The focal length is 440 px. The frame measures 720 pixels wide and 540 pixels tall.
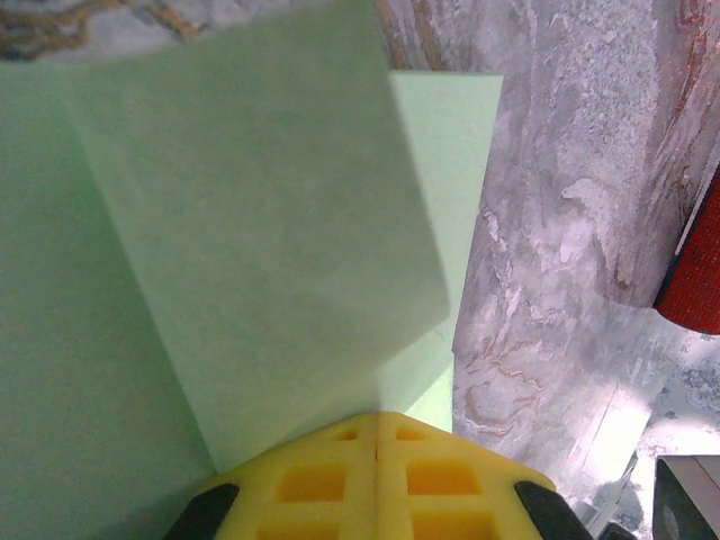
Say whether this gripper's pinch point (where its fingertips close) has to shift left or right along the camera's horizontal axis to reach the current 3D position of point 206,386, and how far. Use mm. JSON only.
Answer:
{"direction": "left", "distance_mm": 24}

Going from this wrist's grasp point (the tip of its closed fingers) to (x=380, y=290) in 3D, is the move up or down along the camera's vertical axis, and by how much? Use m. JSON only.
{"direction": "up", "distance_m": 0.031}

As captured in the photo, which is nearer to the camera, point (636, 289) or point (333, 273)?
point (333, 273)

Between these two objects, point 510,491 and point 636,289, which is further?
point 636,289

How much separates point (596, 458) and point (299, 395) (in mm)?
346

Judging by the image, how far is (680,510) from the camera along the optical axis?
139 mm

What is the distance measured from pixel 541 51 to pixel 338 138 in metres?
0.054

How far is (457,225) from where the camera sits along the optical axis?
0.297 feet

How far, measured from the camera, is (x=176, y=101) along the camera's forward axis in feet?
0.156

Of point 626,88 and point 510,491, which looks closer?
point 510,491

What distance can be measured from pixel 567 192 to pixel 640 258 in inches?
4.62

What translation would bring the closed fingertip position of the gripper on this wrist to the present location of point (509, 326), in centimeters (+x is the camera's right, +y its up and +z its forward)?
(4.0, 1.9, 3.4)

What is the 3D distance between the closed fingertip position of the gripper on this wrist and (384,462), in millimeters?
25

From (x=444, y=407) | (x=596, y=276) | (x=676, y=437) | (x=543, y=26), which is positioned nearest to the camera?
(x=543, y=26)

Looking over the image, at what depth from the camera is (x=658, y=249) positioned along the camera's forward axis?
232mm

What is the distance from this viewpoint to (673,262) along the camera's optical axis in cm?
26.4

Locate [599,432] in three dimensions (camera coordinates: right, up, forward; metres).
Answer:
(0.161, -0.111, 0.301)

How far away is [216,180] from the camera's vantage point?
2.13 inches

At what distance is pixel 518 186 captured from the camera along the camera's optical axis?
0.102 meters

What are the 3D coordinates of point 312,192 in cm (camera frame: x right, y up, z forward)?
(-0.8, 1.1, 6.4)

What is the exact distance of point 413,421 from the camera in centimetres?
8.3

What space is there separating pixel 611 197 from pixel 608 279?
0.047 m

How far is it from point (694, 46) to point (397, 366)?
6.46 inches

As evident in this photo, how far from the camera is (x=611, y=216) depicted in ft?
0.518

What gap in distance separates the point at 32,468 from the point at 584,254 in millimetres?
155

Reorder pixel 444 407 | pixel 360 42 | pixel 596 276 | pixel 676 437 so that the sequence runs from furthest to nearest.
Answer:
pixel 676 437
pixel 596 276
pixel 444 407
pixel 360 42

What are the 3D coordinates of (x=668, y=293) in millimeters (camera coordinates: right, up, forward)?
(184, -14, 266)
